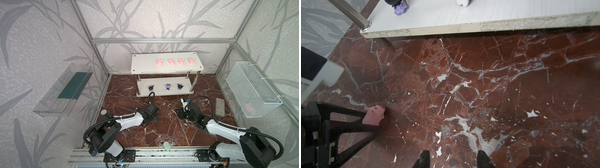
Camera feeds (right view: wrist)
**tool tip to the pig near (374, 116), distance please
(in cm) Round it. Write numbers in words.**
twenty centimetres

